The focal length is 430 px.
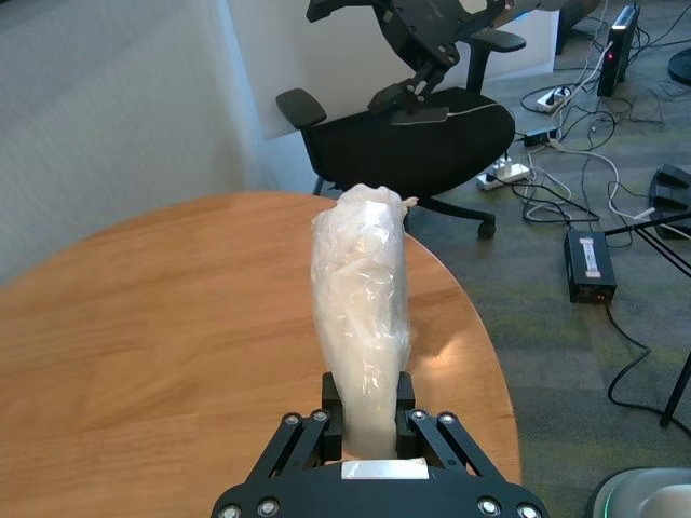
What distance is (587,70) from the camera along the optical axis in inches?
86.26

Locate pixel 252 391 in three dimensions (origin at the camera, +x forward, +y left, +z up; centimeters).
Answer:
(34.1, 7.1, -10.3)

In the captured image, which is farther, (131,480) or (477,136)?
(477,136)

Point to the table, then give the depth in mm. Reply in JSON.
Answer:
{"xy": [131, 325], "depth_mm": 420}

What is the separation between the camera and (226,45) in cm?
108.5

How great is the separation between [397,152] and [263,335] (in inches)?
33.92

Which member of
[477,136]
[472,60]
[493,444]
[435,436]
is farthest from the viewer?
[472,60]

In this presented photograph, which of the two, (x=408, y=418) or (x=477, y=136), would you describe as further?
(x=477, y=136)

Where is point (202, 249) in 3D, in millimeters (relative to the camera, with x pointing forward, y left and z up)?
(482, 157, 15)

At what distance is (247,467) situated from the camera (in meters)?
0.30

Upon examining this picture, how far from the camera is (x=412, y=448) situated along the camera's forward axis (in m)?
0.14

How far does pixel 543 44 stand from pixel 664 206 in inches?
27.96

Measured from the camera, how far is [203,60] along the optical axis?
986mm

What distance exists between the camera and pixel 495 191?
5.389ft

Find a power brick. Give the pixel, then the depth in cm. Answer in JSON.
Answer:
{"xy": [588, 264], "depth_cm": 122.7}

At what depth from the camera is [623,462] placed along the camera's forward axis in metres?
0.92

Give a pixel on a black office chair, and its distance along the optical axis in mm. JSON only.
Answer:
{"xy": [421, 141], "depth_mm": 1146}

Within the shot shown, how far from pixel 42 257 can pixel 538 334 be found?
1.15 metres

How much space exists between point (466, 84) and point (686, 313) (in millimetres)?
889

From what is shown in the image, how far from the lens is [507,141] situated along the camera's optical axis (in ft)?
3.68
